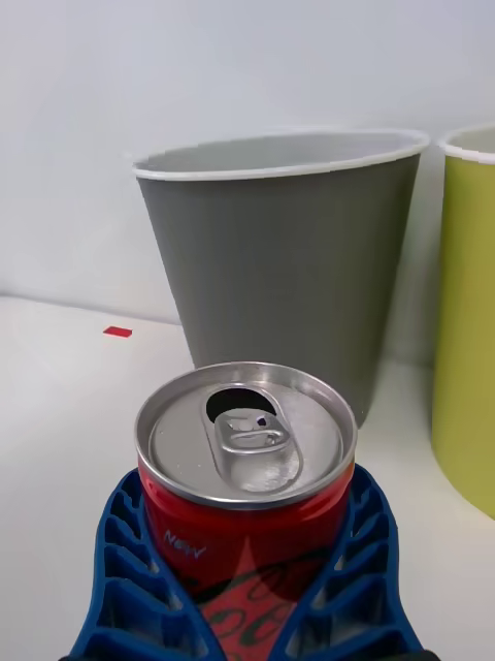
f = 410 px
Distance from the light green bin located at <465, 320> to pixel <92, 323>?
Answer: 19.5 inches.
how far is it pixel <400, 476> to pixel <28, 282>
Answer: 24.4 inches.
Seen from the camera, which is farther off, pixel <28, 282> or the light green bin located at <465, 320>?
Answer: Pixel <28, 282>.
